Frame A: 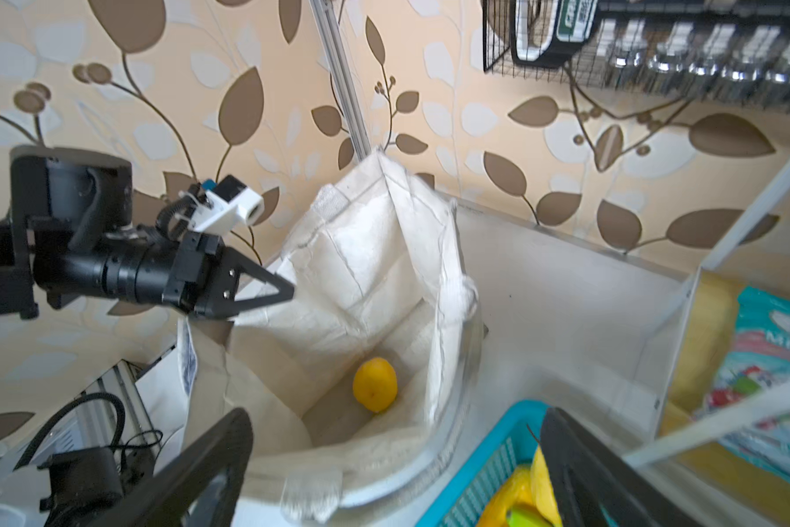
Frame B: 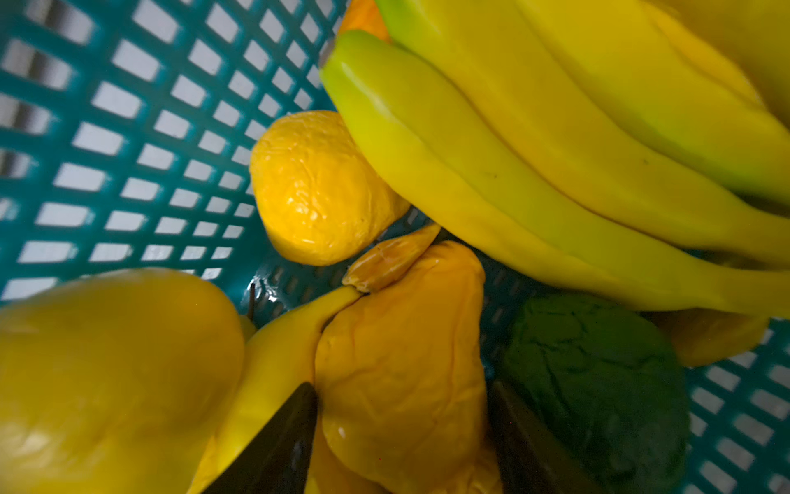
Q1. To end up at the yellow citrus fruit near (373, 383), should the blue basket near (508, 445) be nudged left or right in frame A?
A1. Left

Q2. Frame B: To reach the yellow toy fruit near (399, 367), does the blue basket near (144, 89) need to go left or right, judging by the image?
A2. Right

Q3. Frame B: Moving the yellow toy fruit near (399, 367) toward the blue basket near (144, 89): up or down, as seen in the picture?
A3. Up

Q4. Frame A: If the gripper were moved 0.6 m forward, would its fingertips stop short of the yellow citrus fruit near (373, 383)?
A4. No

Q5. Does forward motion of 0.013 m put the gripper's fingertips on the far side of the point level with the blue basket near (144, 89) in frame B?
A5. No

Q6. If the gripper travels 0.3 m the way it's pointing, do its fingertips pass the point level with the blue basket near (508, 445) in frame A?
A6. Yes

